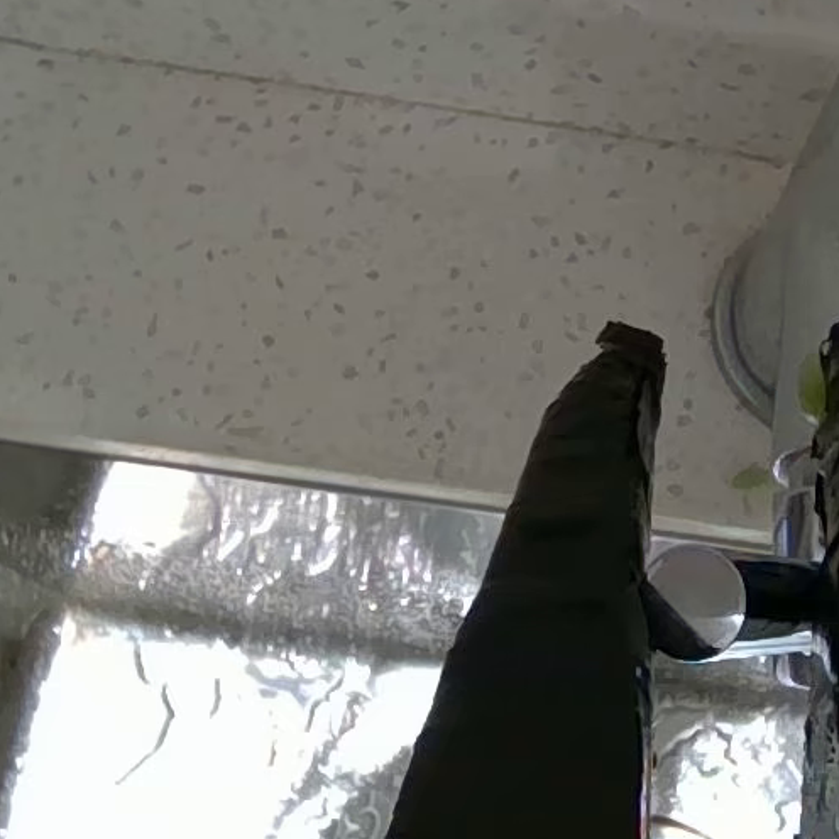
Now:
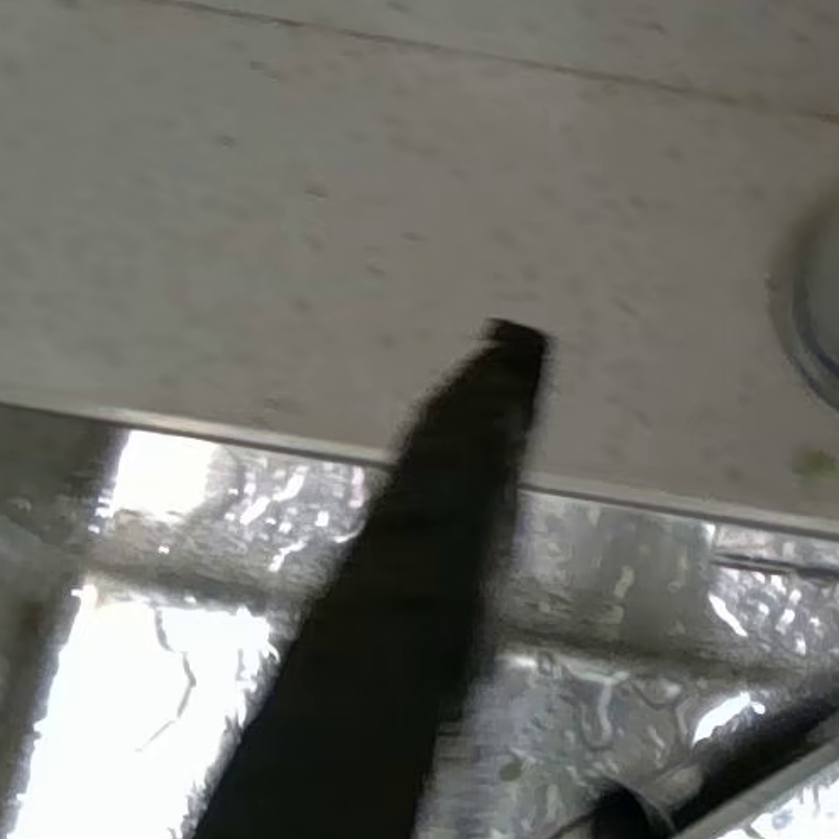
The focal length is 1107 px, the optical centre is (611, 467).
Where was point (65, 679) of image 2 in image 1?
[44, 714]
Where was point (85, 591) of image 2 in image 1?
[64, 627]
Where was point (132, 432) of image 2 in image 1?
[112, 463]
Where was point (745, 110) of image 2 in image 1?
[681, 153]
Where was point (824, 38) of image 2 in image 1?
[749, 86]
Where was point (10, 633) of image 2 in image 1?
out of view
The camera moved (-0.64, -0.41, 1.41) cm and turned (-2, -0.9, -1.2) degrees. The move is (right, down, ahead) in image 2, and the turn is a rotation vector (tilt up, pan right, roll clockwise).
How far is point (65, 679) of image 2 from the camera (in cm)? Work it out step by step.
Same point in image 1: (44, 714)
Lens distortion: small
Without the rotation = (44, 714) rotated by (2, 0.9, 1.2) degrees = (65, 660)
Shift in y = 660 - 679 = -19 px
Pixels from centre = 660 - 467 = 193 px
Depth = (focal length · move down - pixels from centre · move ahead) / shift = (1107 · (-0.41) - 193 · 1.41) / (-19) = (-453.87 - 272.13) / (-19) = -726 / (-19) = 38.2 cm
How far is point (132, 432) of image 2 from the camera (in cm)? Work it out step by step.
Same point in image 1: (112, 463)
Lens distortion: small
Without the rotation = (112, 463) rotated by (2, 0.9, 1.2) degrees = (133, 414)
Shift in y = 414 - 432 = -18 px
Pixels from centre = 414 - 467 = -53 px
Depth = (focal length · move down - pixels from centre · move ahead) / shift = (1107 · (-0.41) - (-53) · 1.41) / (-18) = (-453.87 - (-74.73)) / (-18) = -379.14 / (-18) = 21.1 cm
